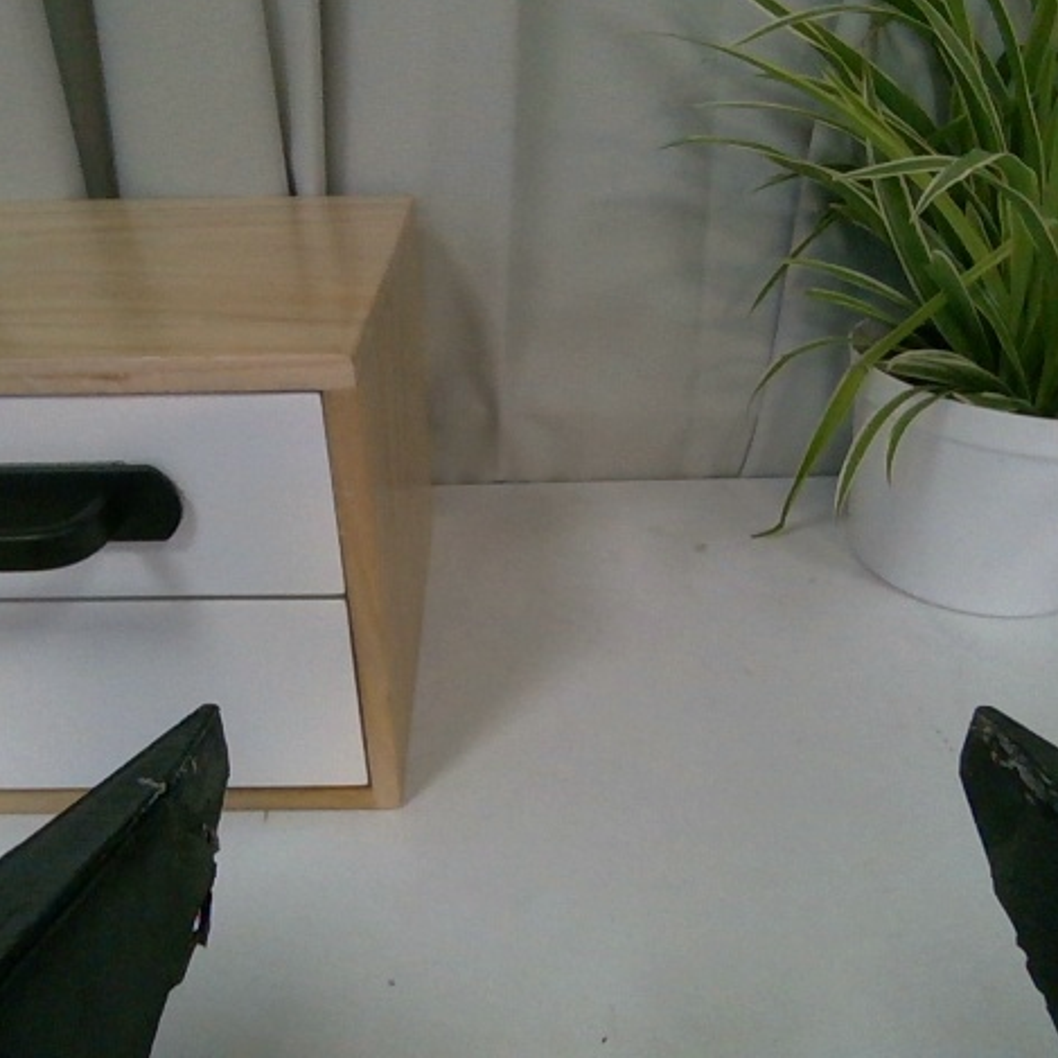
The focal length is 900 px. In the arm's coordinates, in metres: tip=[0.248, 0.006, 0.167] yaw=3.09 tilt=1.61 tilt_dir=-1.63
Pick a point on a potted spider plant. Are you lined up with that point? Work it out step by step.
Potted spider plant: at (1032, 179)
Spot straight below the gripper: below the image
Offset right in the image: about 0.220 m
Offset up in the image: about 0.331 m
Image right, in the arm's axes = (cos(yaw), sin(yaw)) = (cos(3.09), sin(3.09)) = (-0.999, 0.052)
Image up, in the arm's axes = (-sin(yaw), cos(yaw)) = (-0.052, -0.999)
Move = offset right * image right + offset up * image up = 0.220 * (-0.999, 0.052) + 0.331 * (-0.052, -0.999) = (-0.237, -0.319) m
Goal = tip + move = (0.248, 0.006) + (-0.237, -0.319) = (0.011, -0.313) m
Length of the move = sqrt((-0.237)^2 + (-0.319)^2) = 0.397 m
Lined up (within 0.02 m)? 0.397 >= 0.02, so no
